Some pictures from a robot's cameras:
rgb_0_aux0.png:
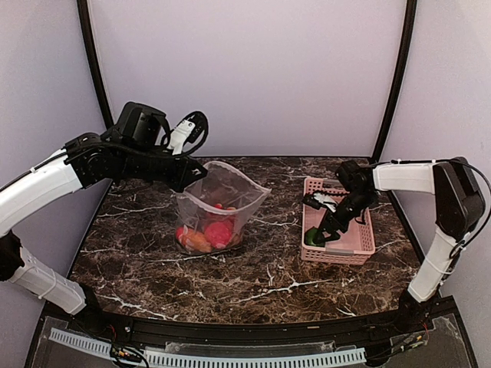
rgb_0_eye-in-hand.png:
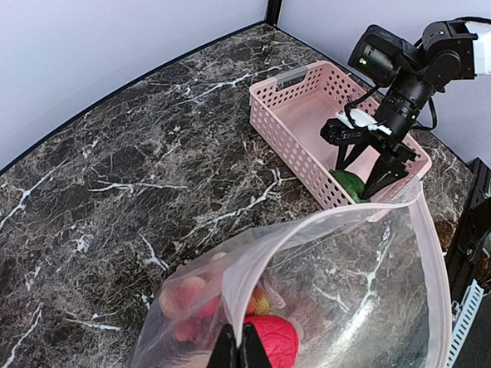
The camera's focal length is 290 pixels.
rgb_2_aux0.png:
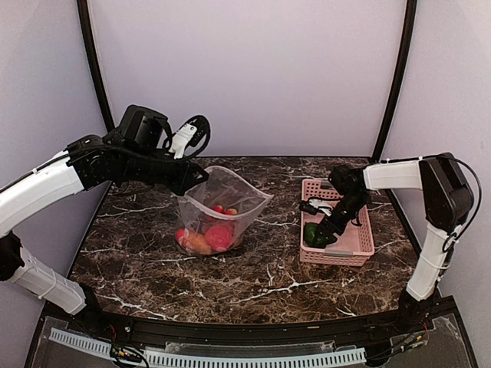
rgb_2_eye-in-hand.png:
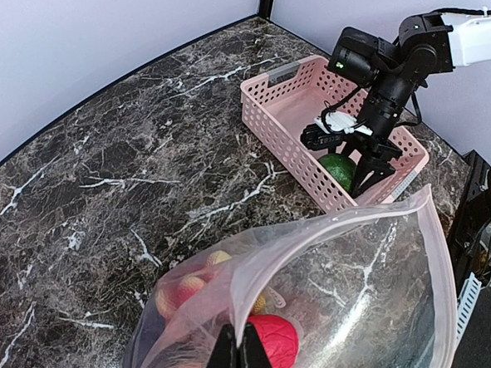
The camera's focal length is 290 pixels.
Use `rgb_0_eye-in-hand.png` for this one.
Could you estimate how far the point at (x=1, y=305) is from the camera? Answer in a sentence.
It's about 30 cm away.

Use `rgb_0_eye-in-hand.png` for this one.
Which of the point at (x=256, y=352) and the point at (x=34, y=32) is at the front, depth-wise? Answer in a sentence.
The point at (x=256, y=352) is nearer the lens.

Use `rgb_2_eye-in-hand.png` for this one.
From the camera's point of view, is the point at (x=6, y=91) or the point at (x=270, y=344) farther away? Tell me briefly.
Farther: the point at (x=6, y=91)

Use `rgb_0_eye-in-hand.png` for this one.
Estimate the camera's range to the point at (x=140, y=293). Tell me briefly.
Looks like 36 cm.

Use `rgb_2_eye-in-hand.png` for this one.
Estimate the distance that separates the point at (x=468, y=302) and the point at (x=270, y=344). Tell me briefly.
About 44 cm, straight-line.

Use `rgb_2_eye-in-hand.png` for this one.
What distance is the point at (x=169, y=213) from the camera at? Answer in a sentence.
The camera is 41 cm from the point at (x=169, y=213).

